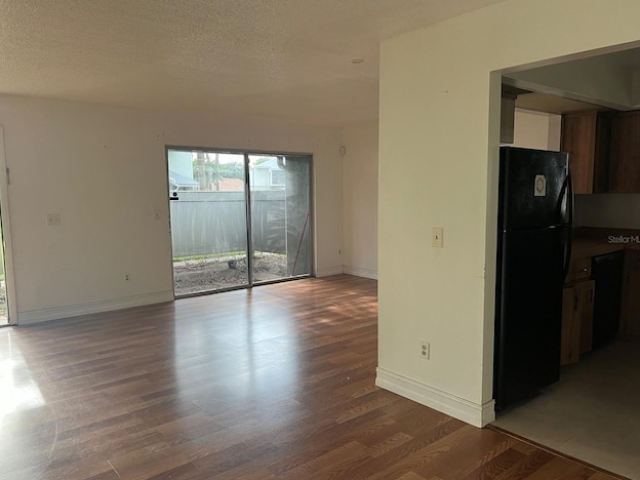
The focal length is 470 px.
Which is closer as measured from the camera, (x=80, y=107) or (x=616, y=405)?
(x=616, y=405)

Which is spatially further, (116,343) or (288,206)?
(288,206)

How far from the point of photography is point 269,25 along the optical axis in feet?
9.06

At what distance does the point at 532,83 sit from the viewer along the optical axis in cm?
289

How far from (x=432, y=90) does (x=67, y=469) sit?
2.90m

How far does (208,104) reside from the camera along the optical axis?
17.7 feet

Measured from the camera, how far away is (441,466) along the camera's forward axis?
239 centimetres

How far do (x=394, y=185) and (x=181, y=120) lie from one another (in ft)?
12.6

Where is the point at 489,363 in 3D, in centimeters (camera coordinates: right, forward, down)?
(101, 280, 74)

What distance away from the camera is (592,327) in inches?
153

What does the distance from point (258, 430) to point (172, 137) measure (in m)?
4.29

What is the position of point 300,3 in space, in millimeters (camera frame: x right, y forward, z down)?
(-104, 2442, -1234)

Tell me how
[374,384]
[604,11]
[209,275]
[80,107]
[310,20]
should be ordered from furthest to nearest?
[209,275] → [80,107] → [374,384] → [310,20] → [604,11]

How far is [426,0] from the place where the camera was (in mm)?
2432

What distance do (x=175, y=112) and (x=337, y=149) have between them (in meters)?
2.77

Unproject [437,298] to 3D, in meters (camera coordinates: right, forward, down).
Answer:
(0.74, 2.94, 0.37)

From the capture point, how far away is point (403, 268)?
3.12 meters

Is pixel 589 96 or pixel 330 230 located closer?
pixel 589 96

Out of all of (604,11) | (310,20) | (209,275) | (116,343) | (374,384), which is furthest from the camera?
(209,275)

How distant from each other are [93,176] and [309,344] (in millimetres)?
3222

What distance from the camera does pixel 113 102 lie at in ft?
17.2

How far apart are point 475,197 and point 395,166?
2.06ft

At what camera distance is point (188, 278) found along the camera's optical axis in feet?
21.0
